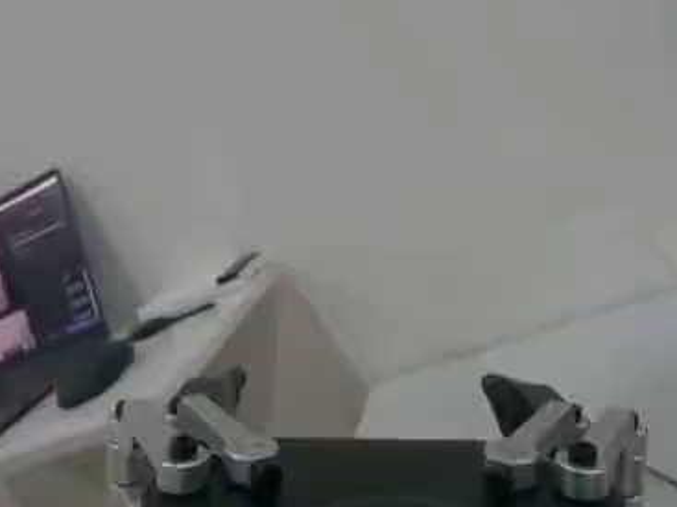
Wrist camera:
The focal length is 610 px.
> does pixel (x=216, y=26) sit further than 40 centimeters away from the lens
yep
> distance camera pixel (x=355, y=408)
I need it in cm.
87.6 centimeters
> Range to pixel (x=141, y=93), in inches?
31.8 inches
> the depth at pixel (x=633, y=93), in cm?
66.6 centimeters
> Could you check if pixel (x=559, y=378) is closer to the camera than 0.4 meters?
nope
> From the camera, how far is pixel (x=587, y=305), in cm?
75.0 centimeters
